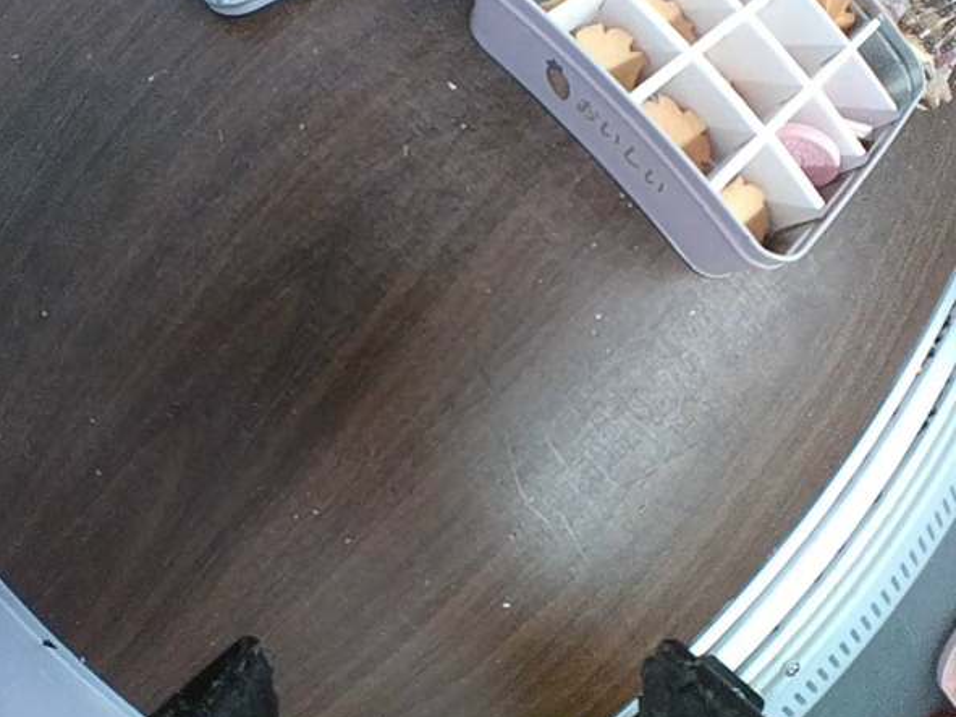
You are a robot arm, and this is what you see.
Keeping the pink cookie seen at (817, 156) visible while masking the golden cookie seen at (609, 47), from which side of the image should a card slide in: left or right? left
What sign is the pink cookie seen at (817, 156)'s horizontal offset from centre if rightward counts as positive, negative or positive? positive
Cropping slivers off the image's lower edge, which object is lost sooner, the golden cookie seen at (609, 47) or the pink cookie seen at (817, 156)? the pink cookie
